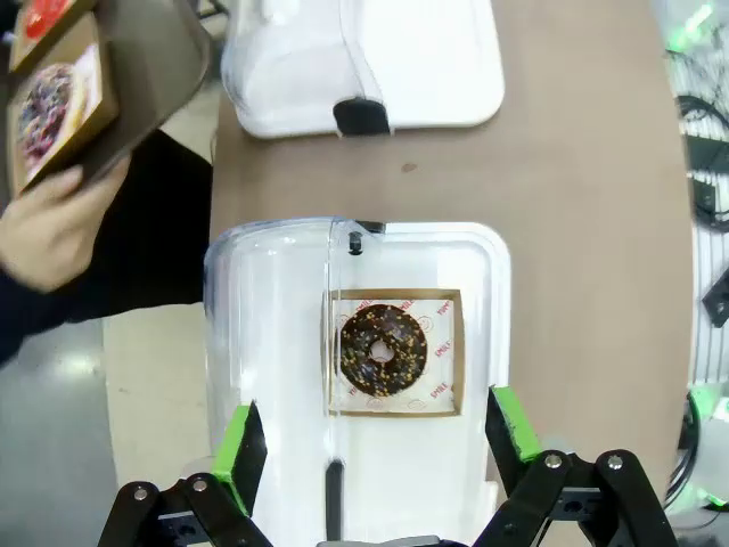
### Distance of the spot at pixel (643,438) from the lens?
The camera is 0.394 m from the spot at pixel (643,438).

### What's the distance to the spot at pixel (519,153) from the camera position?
The camera is 0.422 m from the spot at pixel (519,153).

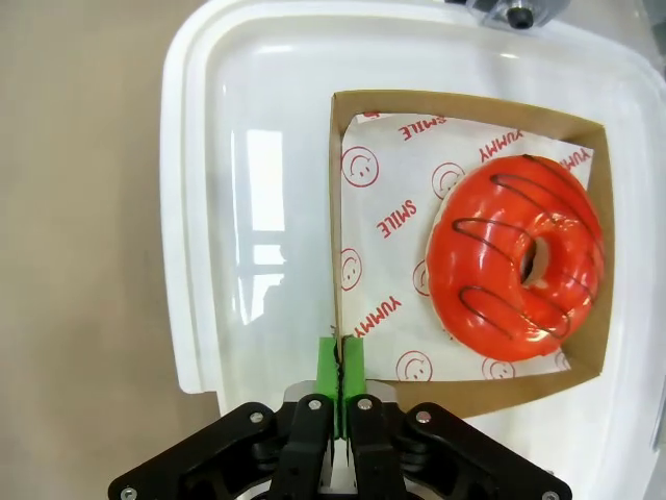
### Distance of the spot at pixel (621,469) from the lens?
The camera is 0.194 m from the spot at pixel (621,469).

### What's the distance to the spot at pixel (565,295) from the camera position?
The camera is 0.141 m from the spot at pixel (565,295).

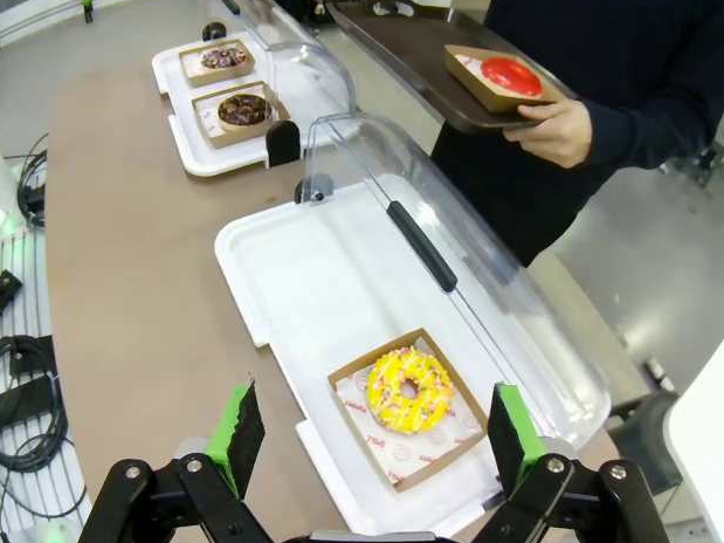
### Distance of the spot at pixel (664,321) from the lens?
The camera is 1.741 m from the spot at pixel (664,321).

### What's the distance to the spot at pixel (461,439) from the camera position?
The camera is 0.434 m from the spot at pixel (461,439).

